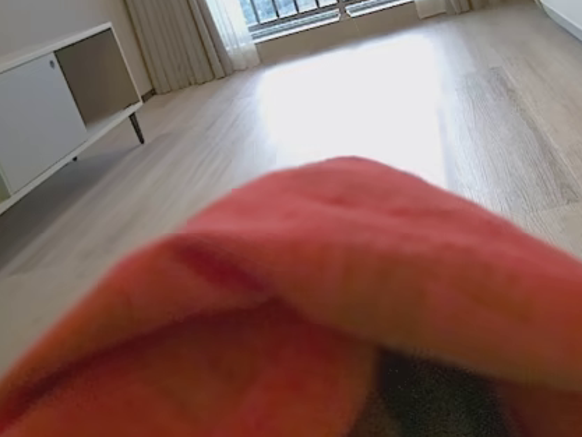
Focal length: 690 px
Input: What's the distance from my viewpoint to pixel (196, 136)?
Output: roughly 2.52m
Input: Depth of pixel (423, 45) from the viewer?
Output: roughly 2.76m
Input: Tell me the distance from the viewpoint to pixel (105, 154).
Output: roughly 2.68m
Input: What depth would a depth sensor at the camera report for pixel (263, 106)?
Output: roughly 2.63m
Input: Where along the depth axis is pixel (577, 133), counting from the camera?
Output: roughly 1.50m
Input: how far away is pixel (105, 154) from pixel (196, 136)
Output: roughly 0.39m
